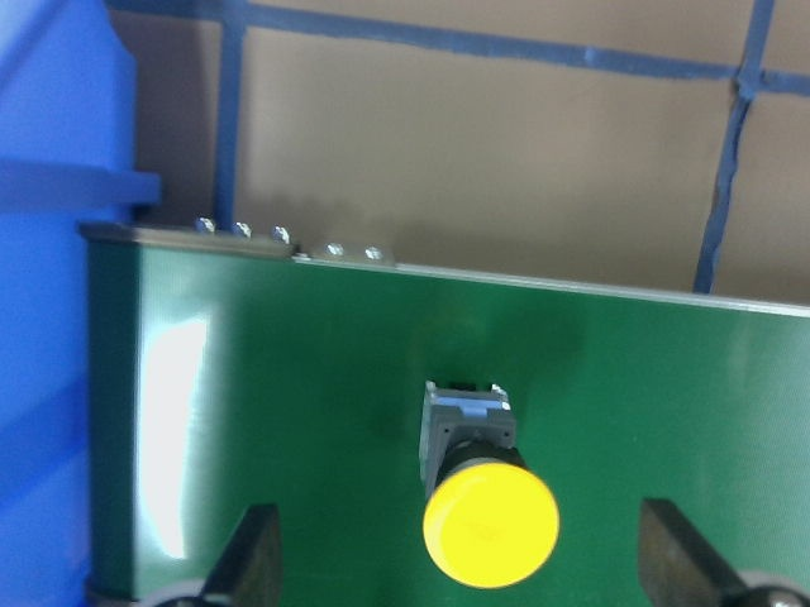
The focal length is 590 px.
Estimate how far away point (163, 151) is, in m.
0.278
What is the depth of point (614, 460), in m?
0.240
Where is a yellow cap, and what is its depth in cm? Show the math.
Pixel: (490, 525)
Opposite edges: (423, 525), (558, 525)
Size in pixels = 558 - 423 = 135 px
Actual size ~ 3.9 cm
Distance from the camera = focal length * actual size / size in pixels = 590 * 3.9 / 135 = 17.0 cm
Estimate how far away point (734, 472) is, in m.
0.244
